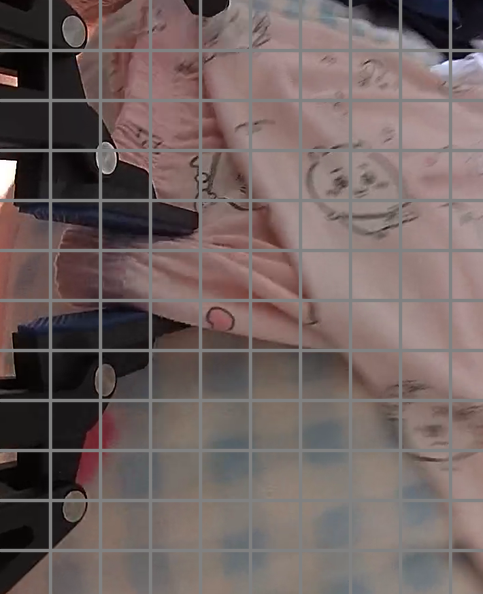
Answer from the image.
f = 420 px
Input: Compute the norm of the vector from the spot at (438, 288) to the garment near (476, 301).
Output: 2.8cm
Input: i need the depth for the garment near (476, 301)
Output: 16.3cm
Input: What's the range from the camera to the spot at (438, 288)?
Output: 15.2cm
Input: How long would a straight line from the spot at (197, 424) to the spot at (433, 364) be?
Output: 8.5cm
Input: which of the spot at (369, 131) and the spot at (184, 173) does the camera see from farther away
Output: the spot at (369, 131)
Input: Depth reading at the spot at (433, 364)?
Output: 13.8cm
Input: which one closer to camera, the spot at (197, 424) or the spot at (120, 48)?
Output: the spot at (197, 424)
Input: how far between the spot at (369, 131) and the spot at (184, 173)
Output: 11.4cm
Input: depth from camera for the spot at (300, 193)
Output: 14.8cm
